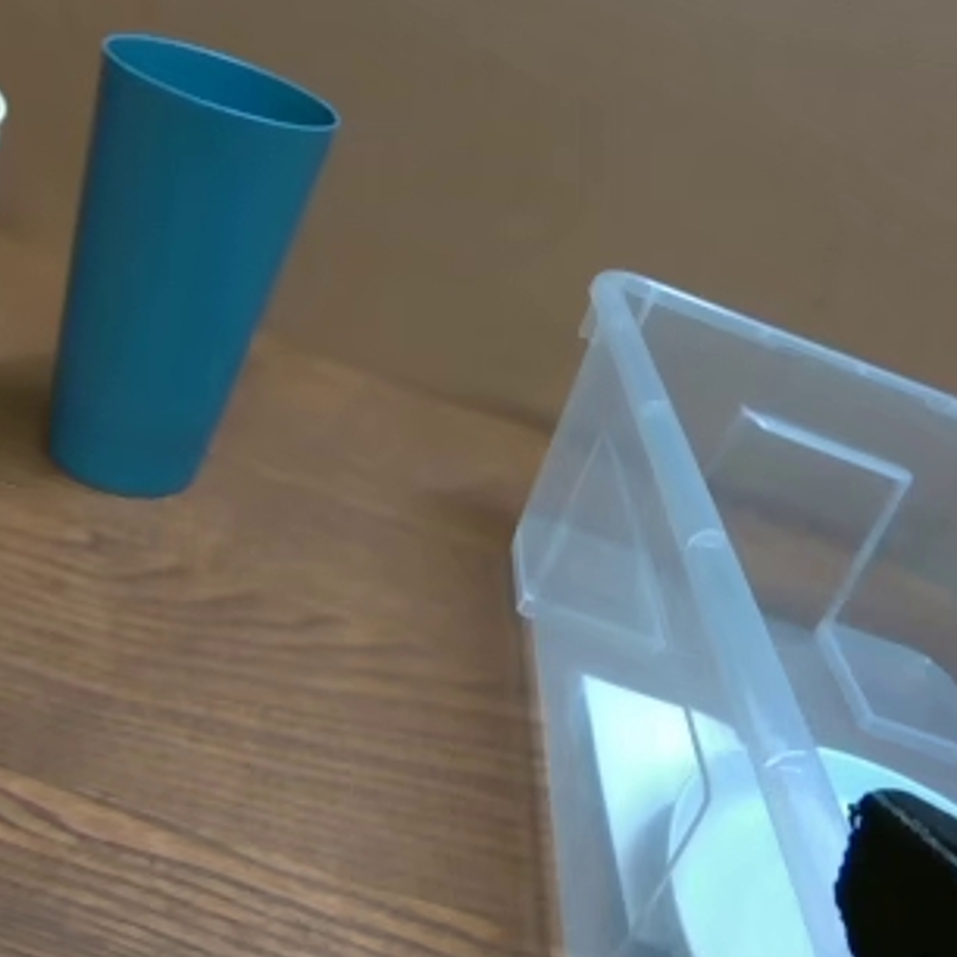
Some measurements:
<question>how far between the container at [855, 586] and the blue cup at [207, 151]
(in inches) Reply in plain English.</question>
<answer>Best guess: 15.2 inches.</answer>
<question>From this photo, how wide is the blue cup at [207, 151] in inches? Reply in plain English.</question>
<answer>I'd estimate 2.9 inches.</answer>
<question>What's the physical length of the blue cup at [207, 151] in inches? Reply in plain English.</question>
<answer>Maybe 7.1 inches.</answer>
